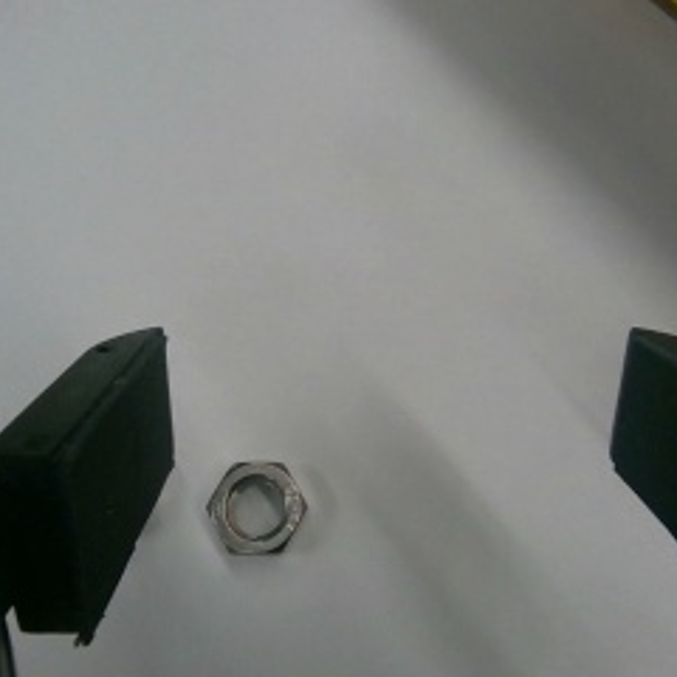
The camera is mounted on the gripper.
Input: The large hex nut seen at <258, 472> width? No need to be exact.
Output: Around 2 centimetres.
Input: What distance is the large hex nut seen at <258, 472> from the camera at? No need to be exact.
Output: Around 14 centimetres.
